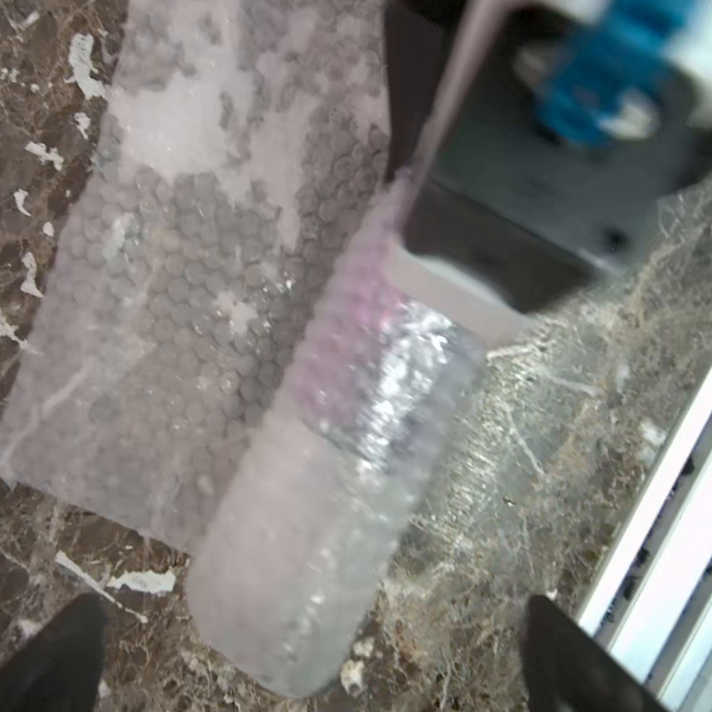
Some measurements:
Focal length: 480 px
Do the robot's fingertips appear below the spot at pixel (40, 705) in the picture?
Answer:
no
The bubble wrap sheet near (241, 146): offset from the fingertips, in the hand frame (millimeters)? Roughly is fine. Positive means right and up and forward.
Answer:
-32, 65, 181
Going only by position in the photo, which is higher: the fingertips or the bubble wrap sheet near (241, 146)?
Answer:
the bubble wrap sheet near (241, 146)
